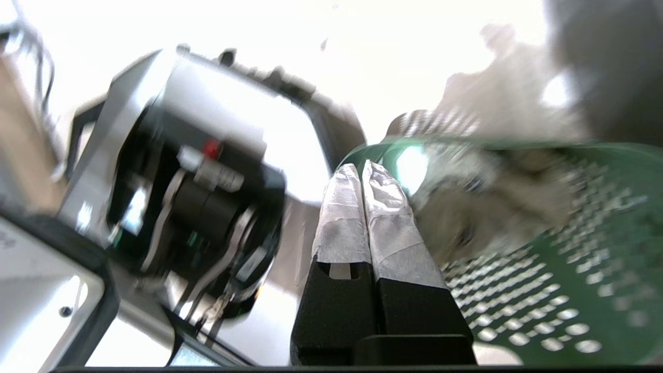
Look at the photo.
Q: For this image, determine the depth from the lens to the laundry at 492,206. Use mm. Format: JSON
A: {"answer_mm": 616}
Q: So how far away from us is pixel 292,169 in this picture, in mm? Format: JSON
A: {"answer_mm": 508}
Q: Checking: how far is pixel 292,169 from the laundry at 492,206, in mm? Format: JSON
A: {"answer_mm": 377}
